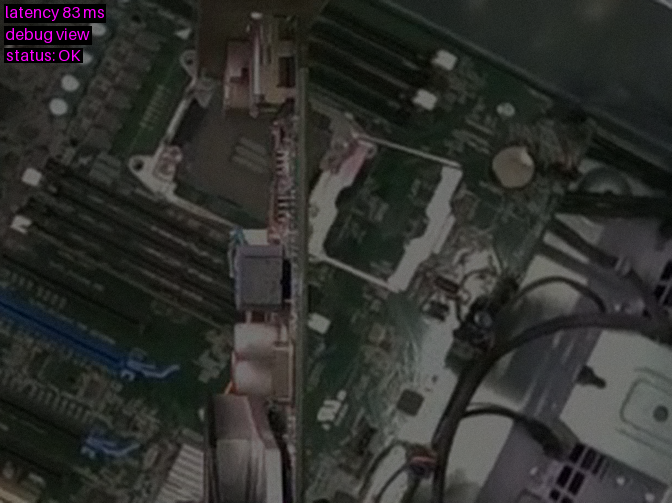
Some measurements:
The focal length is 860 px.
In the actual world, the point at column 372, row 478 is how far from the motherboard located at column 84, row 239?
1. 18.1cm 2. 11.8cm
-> 1
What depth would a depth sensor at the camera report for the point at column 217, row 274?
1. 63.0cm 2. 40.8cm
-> 2
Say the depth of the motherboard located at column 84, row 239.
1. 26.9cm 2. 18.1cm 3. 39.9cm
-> 3
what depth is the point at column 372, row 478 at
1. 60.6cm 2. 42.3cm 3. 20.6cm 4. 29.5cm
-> 2
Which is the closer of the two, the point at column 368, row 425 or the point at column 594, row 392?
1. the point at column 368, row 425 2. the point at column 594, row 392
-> 2
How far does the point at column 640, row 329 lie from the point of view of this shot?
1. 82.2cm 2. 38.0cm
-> 2
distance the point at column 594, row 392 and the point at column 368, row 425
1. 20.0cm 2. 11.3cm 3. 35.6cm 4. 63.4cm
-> 2
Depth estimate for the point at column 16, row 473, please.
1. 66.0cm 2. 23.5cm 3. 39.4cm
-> 3
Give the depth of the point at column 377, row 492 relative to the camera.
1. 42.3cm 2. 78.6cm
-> 1
